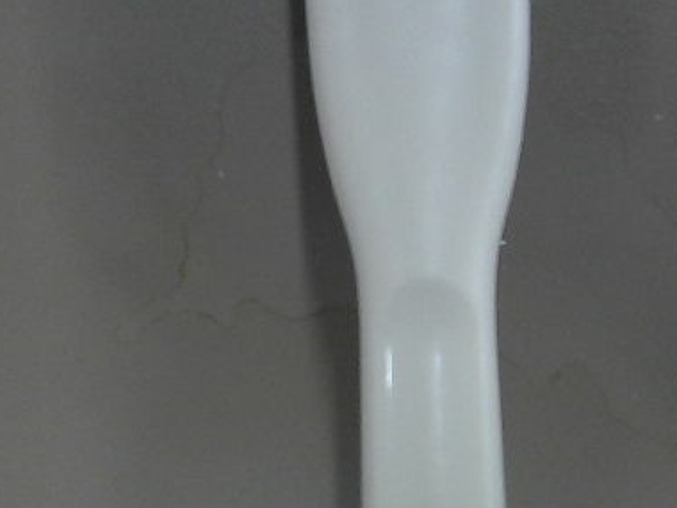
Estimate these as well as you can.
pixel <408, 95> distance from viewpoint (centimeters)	12.9
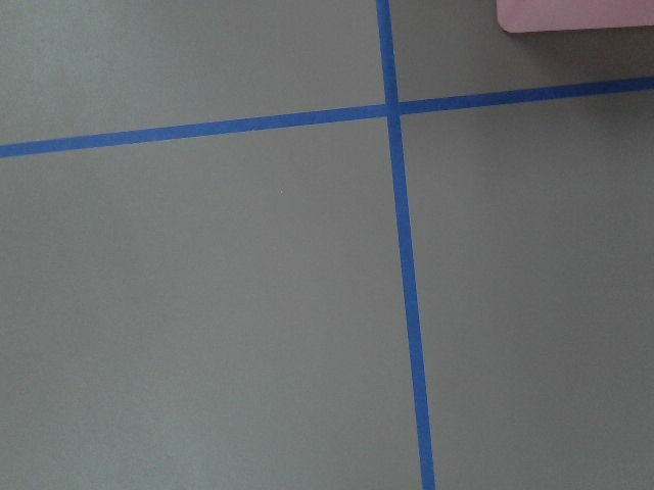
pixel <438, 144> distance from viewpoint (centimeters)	36.6
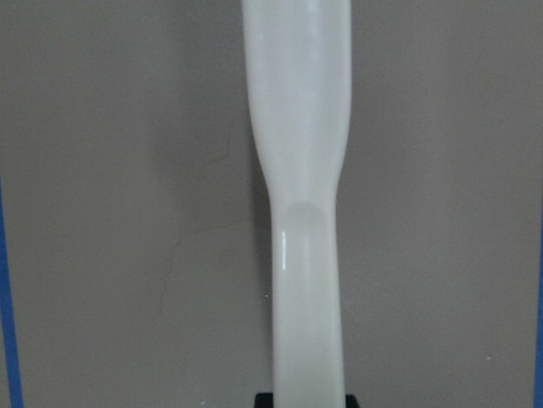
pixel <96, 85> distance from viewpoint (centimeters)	27.1
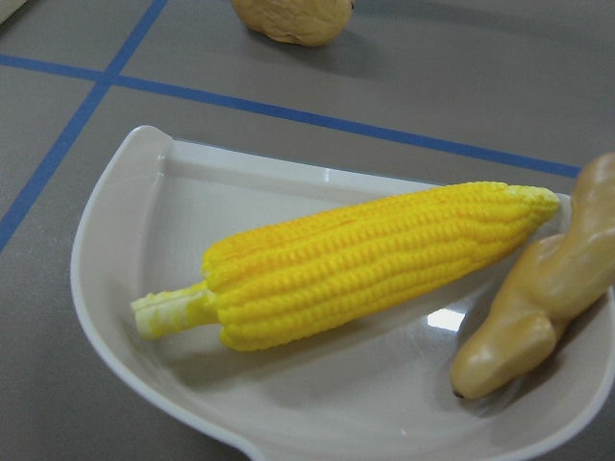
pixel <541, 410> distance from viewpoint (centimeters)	18.3
